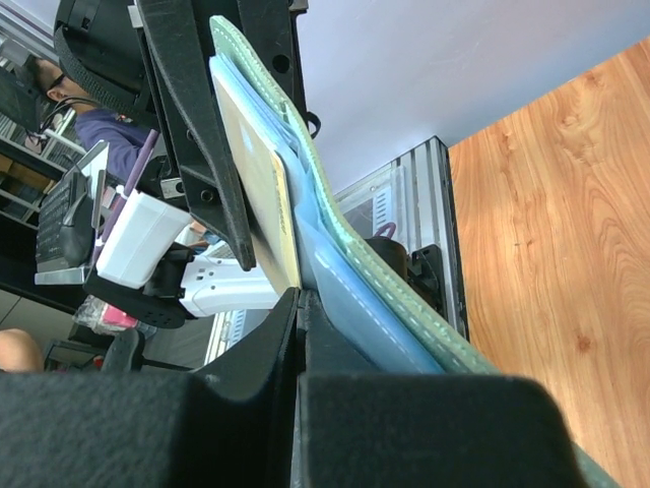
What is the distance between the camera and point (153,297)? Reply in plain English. 50.0 cm, roughly.
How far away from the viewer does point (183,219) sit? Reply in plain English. Roughly 37.4 cm from the viewpoint.
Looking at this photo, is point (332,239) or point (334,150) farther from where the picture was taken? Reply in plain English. Farther: point (334,150)
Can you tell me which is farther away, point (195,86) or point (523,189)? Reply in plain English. point (523,189)
